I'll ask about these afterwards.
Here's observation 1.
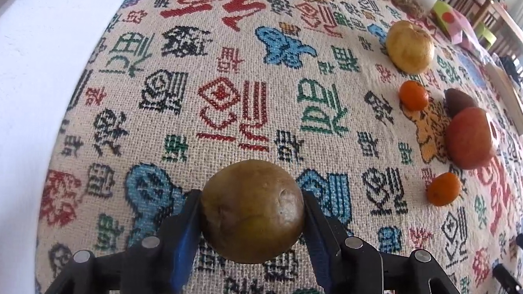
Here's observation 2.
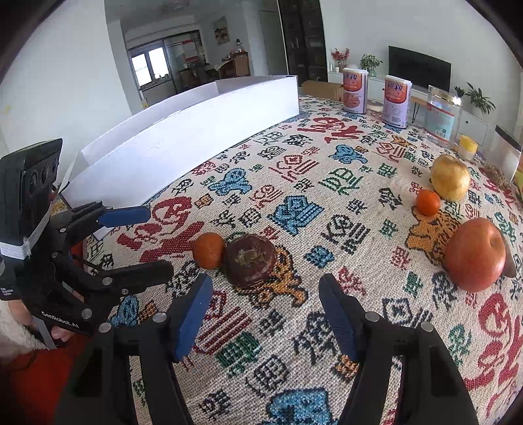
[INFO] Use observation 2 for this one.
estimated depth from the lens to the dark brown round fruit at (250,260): 150 mm
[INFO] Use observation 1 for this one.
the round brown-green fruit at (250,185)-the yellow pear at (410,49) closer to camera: The round brown-green fruit
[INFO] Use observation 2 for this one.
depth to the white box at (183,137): 265 mm
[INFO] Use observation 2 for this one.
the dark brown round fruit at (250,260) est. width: 46 mm
